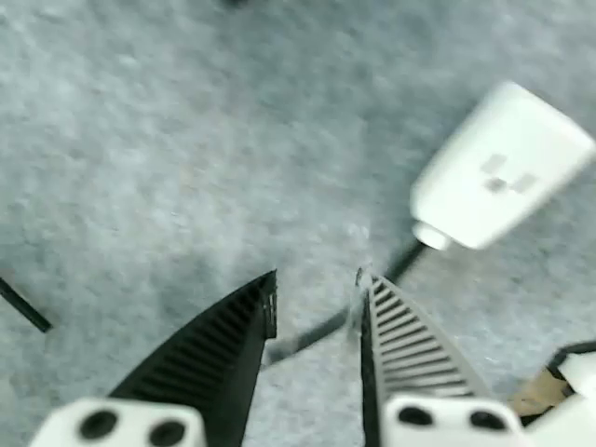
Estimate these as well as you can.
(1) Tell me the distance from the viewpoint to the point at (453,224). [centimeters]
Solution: ~14.5 centimeters
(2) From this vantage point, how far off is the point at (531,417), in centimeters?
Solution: ~20.5 centimeters
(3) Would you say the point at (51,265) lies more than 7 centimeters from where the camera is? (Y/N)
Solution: Y
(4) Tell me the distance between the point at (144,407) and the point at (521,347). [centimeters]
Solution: ~16.8 centimeters
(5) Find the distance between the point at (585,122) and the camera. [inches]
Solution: ~5.6 inches
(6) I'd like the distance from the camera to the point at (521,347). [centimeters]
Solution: ~18.5 centimeters
